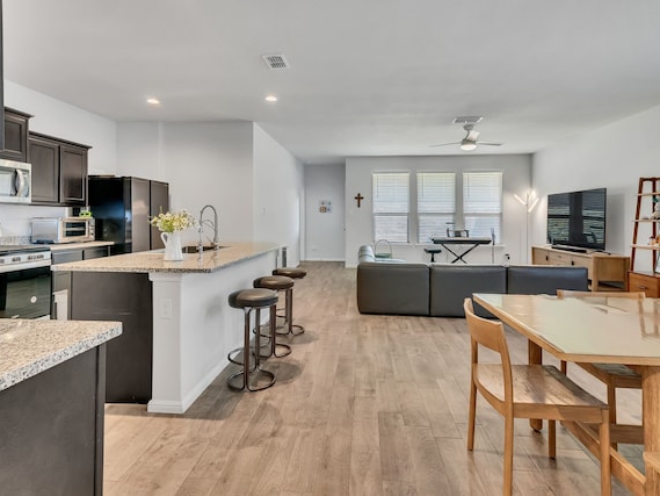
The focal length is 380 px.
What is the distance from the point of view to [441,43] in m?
3.29

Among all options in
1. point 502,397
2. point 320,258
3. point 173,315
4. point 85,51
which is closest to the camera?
point 502,397

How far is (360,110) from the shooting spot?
17.5 feet

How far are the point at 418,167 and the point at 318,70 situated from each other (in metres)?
5.75

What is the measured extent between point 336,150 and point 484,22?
5.62 meters

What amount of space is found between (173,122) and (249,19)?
3.61 m

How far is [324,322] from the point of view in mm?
4590

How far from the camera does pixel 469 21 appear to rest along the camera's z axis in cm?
293

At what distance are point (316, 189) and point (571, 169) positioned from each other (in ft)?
20.7

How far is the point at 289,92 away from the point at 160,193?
104 inches

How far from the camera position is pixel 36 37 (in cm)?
327

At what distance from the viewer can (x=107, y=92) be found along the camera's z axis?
463 centimetres

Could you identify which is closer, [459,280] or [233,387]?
[233,387]

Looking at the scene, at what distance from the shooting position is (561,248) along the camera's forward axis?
7.12 meters

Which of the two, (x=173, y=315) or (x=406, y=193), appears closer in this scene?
(x=173, y=315)

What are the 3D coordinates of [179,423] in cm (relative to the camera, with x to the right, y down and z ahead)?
(-93, 108, 235)

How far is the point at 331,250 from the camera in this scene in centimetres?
1113

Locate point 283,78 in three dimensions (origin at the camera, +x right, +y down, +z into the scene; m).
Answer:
(-0.50, -1.83, 4.11)

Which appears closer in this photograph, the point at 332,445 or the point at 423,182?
the point at 332,445

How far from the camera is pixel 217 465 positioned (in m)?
1.94

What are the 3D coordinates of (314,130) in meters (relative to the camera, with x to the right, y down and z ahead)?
(-0.26, -2.03, 6.60)

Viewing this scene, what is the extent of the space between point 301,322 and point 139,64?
10.6ft

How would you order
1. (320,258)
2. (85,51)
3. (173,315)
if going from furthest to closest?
(320,258), (85,51), (173,315)
